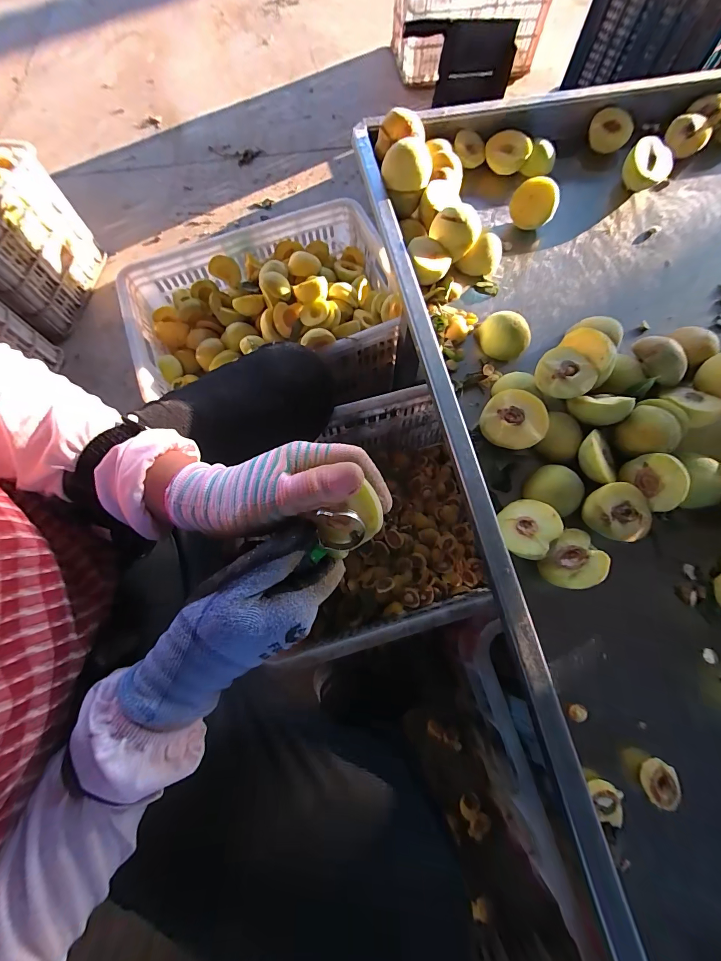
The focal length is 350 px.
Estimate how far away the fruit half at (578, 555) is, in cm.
35.3
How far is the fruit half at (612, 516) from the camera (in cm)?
37.2
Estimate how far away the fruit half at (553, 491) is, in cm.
37.9
